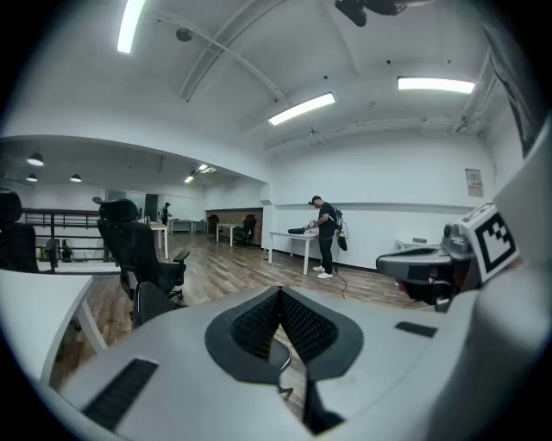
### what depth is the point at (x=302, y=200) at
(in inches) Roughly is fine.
About 136 in.

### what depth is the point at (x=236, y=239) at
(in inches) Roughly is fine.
About 195 in.

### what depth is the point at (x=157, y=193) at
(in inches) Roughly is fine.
About 177 in.

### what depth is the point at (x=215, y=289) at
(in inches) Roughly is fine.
About 63 in.

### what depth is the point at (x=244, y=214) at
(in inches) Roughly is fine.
About 197 in.

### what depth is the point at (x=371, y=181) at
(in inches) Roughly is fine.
About 97 in.

